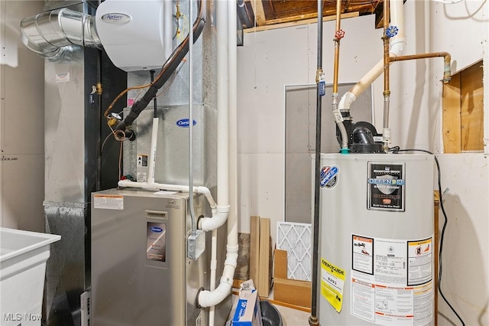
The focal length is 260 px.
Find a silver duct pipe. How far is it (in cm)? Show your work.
Pixel: (58, 32)
Edges: (21, 34), (96, 30)
Size in the image = √((96 − 21)² + (34 − 30)²) = 75 px
Physical size ≈ 39.2 cm
Depth = focal length × physical size / size in the image = 260 × 39.2 / 75 = 135.9 cm
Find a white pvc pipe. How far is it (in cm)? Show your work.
Pixel: (169, 188)
Edges: (119, 180), (212, 195)
Size in the image = √((212 − 119)² + (195 − 180)²) = 94 px
Physical size ≈ 45.4 cm
Depth = focal length × physical size / size in the image = 260 × 45.4 / 94 = 125.6 cm
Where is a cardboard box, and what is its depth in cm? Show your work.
Pixel: (288, 285)
Edges: (274, 251), (309, 308)
Size in the image = √((309 − 274)² + (308 − 251)²) = 67 px
Physical size ≈ 45.1 cm
Depth = focal length × physical size / size in the image = 260 × 45.1 / 67 = 175.0 cm
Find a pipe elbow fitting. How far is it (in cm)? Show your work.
Pixel: (215, 219)
Edges: (202, 229), (229, 207)
Size in the image = √((229 − 202)² + (229 − 207)²) = 35 px
Physical size ≈ 17.1 cm
Depth = focal length × physical size / size in the image = 260 × 17.1 / 35 = 127.0 cm
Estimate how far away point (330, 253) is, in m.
1.046
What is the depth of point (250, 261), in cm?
188.6
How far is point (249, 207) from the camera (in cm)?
200.7
